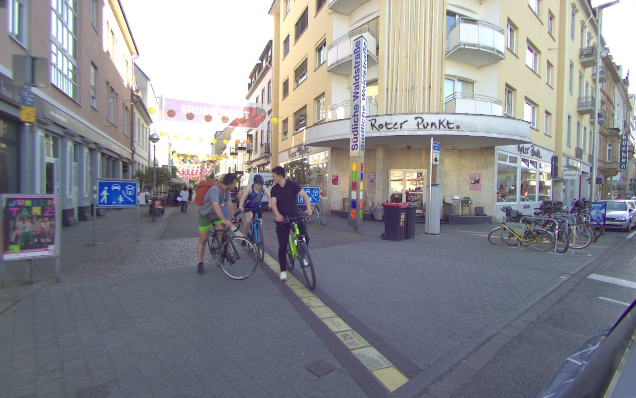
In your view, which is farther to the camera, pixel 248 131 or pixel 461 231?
pixel 248 131

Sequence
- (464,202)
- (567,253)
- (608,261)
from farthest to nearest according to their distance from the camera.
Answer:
(464,202), (567,253), (608,261)

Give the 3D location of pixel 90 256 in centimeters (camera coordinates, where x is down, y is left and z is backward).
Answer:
(116, 441, -648)

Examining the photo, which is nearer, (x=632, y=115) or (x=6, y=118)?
(x=6, y=118)

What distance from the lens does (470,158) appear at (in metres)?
16.5

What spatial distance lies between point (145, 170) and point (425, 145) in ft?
50.1

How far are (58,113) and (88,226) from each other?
3586 mm

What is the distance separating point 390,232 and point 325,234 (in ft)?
6.40

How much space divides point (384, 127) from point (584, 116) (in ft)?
85.8

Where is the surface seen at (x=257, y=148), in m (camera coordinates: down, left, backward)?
(-4.94, 6.20, -36.31)

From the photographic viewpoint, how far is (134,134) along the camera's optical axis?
26658mm

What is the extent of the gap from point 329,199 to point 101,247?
1181 centimetres

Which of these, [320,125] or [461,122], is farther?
[320,125]

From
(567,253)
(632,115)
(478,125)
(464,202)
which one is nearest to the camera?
(567,253)

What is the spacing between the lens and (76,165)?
1303 cm

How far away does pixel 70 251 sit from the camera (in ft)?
22.5

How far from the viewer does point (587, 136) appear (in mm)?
29657

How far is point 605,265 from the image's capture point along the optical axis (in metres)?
6.72

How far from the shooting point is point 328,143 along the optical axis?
55.1 feet

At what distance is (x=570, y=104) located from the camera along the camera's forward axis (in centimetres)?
2513

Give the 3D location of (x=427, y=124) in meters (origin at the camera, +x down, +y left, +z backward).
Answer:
(-2.64, -4.45, -12.84)

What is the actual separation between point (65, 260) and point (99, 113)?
1241 centimetres

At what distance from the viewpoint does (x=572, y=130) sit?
1033 inches
